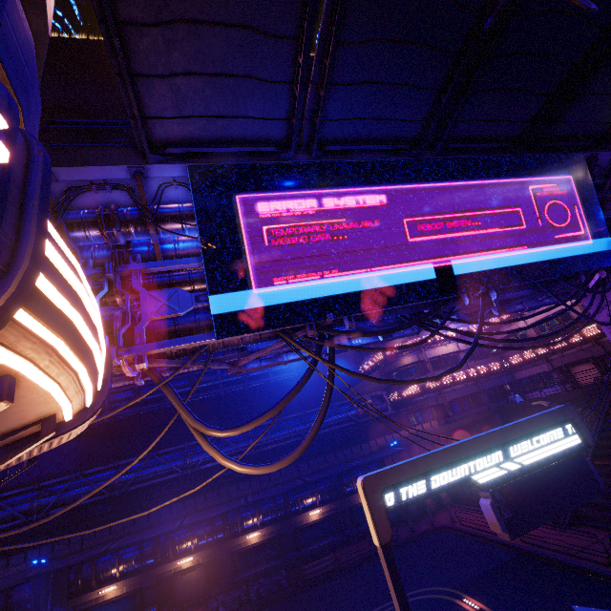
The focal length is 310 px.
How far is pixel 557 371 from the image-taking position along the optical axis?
3039cm

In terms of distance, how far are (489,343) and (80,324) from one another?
41877mm

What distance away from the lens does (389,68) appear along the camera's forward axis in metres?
7.58

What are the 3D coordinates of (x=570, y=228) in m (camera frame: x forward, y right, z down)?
(10.65, 9.23, -2.68)

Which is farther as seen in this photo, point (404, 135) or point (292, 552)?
point (292, 552)

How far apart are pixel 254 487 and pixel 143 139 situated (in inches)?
1029

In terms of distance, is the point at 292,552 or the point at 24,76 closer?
the point at 24,76

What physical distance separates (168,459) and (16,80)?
89.6ft

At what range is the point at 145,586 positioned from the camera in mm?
21281

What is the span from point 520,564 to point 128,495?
84.8ft

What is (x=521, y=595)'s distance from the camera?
13.2 metres

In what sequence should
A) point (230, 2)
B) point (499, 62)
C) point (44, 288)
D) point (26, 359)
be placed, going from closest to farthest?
point (44, 288) → point (26, 359) → point (230, 2) → point (499, 62)

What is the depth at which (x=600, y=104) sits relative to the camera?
34.8 ft

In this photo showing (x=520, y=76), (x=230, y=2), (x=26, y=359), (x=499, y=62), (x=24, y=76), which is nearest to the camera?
(x=26, y=359)

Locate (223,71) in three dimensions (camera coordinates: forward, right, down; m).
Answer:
(6.68, -1.78, -5.12)

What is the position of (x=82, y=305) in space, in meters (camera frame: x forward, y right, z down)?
(1.70, -1.24, 0.00)

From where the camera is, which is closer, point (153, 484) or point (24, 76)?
point (24, 76)

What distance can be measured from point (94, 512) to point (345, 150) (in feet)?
96.8

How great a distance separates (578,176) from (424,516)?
26711 mm

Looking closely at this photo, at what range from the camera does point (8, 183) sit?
3.30 ft

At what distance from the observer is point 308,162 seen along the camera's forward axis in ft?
27.5

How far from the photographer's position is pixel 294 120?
7.70 metres

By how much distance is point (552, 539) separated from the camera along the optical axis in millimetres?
16375
